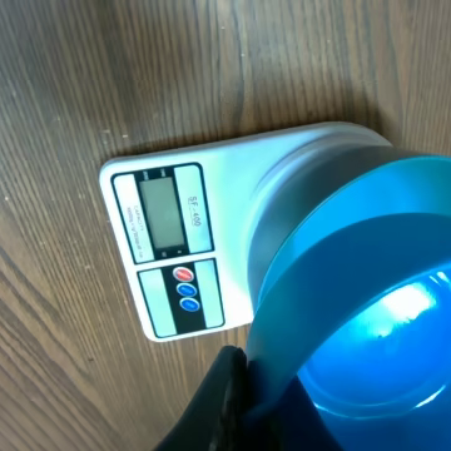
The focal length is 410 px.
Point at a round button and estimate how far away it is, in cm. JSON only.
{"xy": [189, 305], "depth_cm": 30.9}
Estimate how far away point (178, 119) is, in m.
0.256
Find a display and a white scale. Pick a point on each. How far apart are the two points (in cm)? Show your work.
Display: pixel (162, 208), depth ~ 26.3 cm
White scale: pixel (209, 202), depth ~ 26.9 cm
Gap in the image plane ~ 3.0 cm
Depth gap = 26.9 - 26.3 = 0.6 cm
Distance = sqrt(gap in the image plane**2 + depth gap**2) = sqrt(3.0**2 + 0.6**2) = 3.1 cm
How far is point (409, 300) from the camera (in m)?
0.115
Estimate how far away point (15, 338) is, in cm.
29.4
